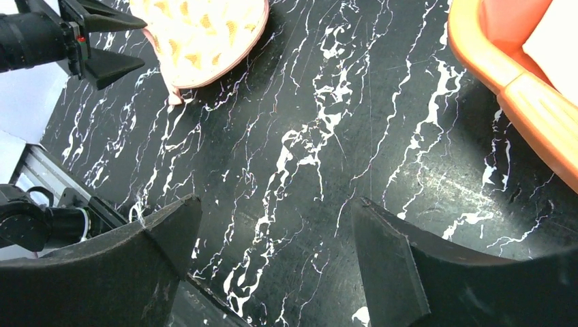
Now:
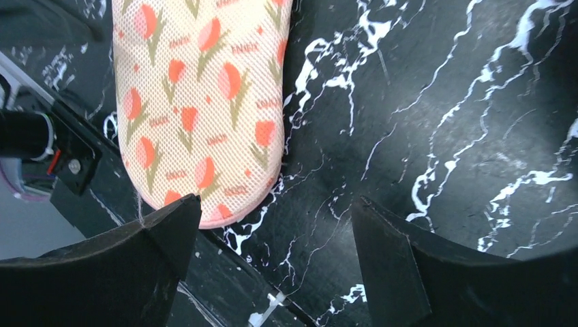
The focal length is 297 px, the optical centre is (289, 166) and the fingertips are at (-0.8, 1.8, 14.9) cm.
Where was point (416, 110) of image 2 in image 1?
[368, 176]
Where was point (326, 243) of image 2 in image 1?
[312, 297]
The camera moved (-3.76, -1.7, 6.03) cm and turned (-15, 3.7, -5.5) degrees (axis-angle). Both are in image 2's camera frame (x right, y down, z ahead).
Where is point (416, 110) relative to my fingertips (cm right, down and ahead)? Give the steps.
Same point in image 1: (368, 176)
Lens distortion: small
With the camera's turn undone = (368, 176) rotated by (15, -3.7, 5.5) degrees = (352, 104)
Shift in x = 352 - 416 = -64 px
Pixels from centre = 352 - 289 = 63 px
Depth = (focal length * move right - pixels from centre * move ahead) / shift = (297 * (-3.76) - 63 * 6.03) / (-64) = (-1116.72 - 379.89) / (-64) = -1496.61 / (-64) = 23.4 cm
Right of the camera = (x - centre x) * depth / focal length = (416 - 289) * 23.4 / 297 = 10.0 cm
Down from the camera = (y - centre y) * depth / focal length = (110 - 166) * 23.4 / 297 = -4.4 cm
Offset = (right, down, depth) - fingertips = (10.0, -4.4, 23.4) - (-0.8, 1.8, 14.9) = (10.8, -6.2, 8.5) cm
Is that point where the fingertips would close? no
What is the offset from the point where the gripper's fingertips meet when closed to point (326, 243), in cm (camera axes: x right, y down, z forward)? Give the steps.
Same point in image 1: (312, 297)
Lens distortion: small
With the camera's turn undone = (312, 297) rotated by (15, -3.7, 5.5) degrees = (284, 212)
Shift in x = 284 - 326 = -42 px
Pixels from centre = 284 - 289 = -5 px
Depth = (focal length * move right - pixels from centre * move ahead) / shift = (297 * (-3.76) - (-5) * 6.03) / (-42) = (-1116.72 - (-30.15)) / (-42) = -1086.57 / (-42) = 25.9 cm
Right of the camera = (x - centre x) * depth / focal length = (326 - 289) * 25.9 / 297 = 3.2 cm
Down from the camera = (y - centre y) * depth / focal length = (243 - 166) * 25.9 / 297 = 6.7 cm
Offset = (right, down, depth) - fingertips = (3.2, 6.7, 25.9) - (-0.8, 1.8, 14.9) = (4.0, 4.9, 11.0) cm
Is that point where the fingertips would close? no
